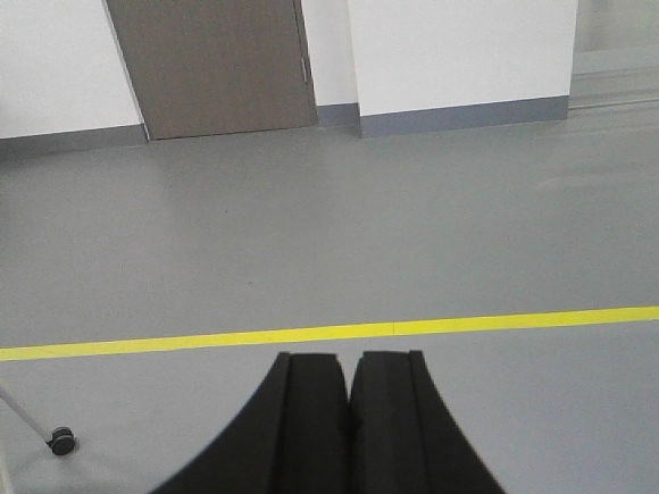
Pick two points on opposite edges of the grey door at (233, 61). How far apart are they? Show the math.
Actual size ≈ 91.3 cm
Edge pixels: (128, 70), (307, 55)
Size in the image = √((307 − 128)² + (70 − 55)²) = 180 px
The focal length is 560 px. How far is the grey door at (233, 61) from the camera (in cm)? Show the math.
Distance = focal length × actual size ÷ size in the image = 560 × 91.3 ÷ 180 = 284.0 cm
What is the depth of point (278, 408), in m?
0.104
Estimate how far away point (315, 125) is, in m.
2.950
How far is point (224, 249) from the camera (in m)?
1.958
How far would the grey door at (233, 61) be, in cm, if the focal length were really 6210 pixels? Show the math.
Distance = focal length × actual size ÷ size in the image = 6210 × 91.3 ÷ 180 = 3149.8 cm
